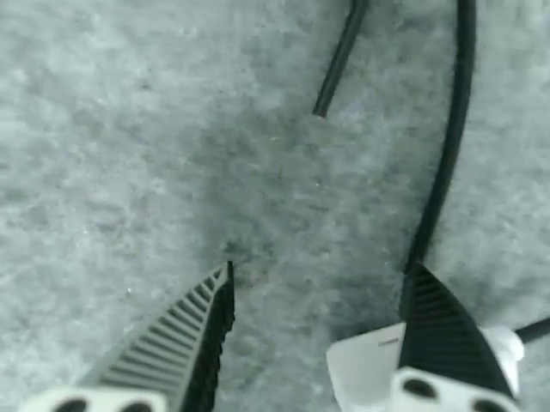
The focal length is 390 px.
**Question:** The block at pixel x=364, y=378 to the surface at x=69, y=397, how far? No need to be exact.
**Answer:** Roughly 9cm

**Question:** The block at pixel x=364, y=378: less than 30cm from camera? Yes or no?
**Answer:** Yes

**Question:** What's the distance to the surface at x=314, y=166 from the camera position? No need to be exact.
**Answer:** Roughly 12cm

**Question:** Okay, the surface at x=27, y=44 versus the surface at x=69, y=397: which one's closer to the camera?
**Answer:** The surface at x=69, y=397

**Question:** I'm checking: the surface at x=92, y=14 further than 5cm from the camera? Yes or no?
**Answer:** Yes

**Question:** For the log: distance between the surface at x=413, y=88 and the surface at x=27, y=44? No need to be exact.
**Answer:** Roughly 11cm

